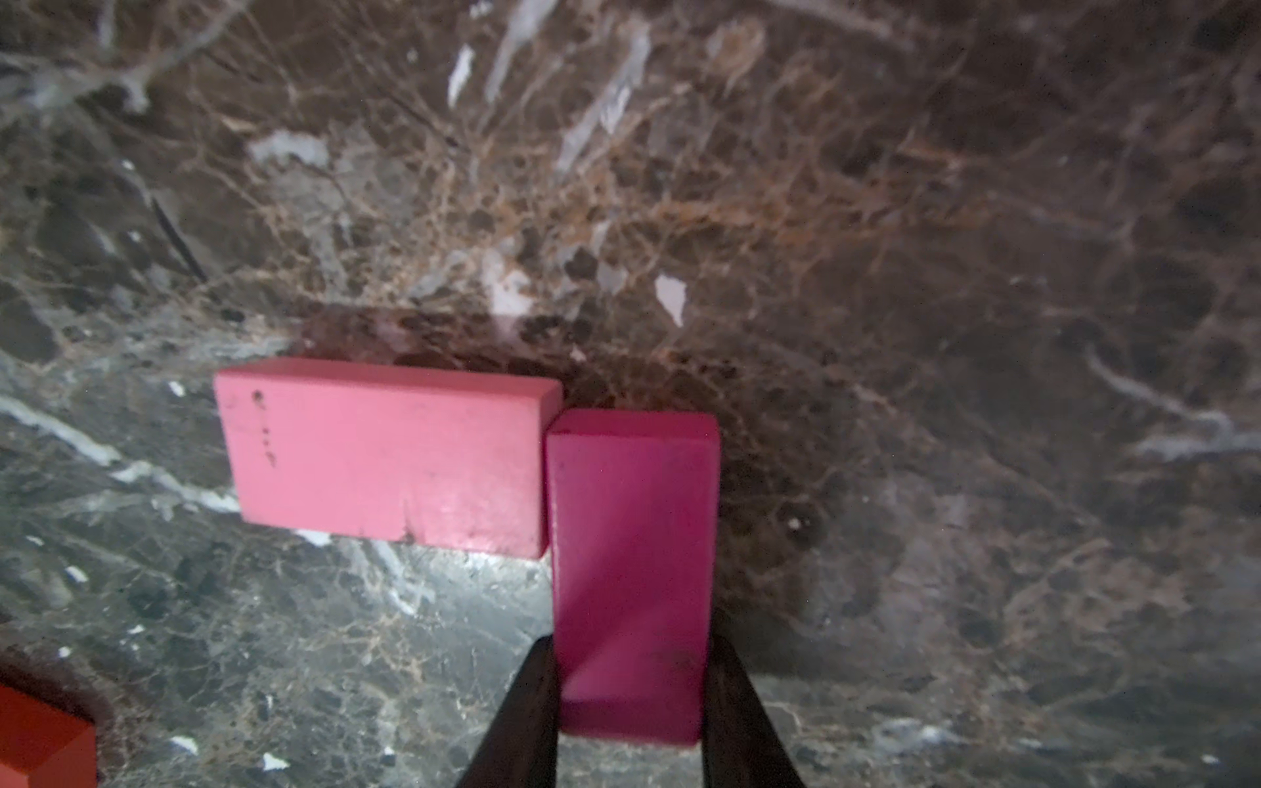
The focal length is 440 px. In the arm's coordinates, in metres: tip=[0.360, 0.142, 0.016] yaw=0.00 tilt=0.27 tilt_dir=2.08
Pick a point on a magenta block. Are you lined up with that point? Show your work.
Magenta block: pixel (630, 567)
Spot straight below the gripper: (627, 657)
Gap right in the image ≈ 0.002 m
Gap up in the image ≈ 0.027 m
Image right, in the arm's axes = (cos(yaw), sin(yaw)) = (cos(0.00), sin(0.00)) = (1.000, 0.000)
Image up, in the arm's axes = (-sin(yaw), cos(yaw)) = (0.000, 1.000)
Move = gap right × image right + gap up × image up = 0.002 × (1.000, 0.000) + 0.027 × (0.000, 1.000) = (0.002, 0.027) m
Target = tip + move = (0.360, 0.142) + (0.002, 0.027) = (0.362, 0.169) m
Length of the move = √(0.002² + 0.027²) = 0.027 m
Lined up (within 0.02 m)? 0.027 ≥ 0.02, so no
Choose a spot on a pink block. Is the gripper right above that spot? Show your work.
Pink block: pixel (389, 450)
Spot straight below the gripper: (627, 657)
Gap right in the image ≈ -0.040 m
Gap up in the image ≈ 0.046 m
Image right, in the arm's axes = (cos(yaw), sin(yaw)) = (cos(0.00), sin(0.00)) = (1.000, 0.000)
Image up, in the arm's axes = (-sin(yaw), cos(yaw)) = (0.000, 1.000)
Move = gap right × image right + gap up × image up = -0.040 × (1.000, 0.000) + 0.046 × (0.000, 1.000) = (-0.040, 0.046) m
Target = tip + move = (0.360, 0.142) + (-0.040, 0.046) = (0.320, 0.188) m
Length of the move = √((-0.040)² + 0.046²) = 0.061 m
Lined up (within 0.02 m)? 0.061 ≥ 0.02, so no
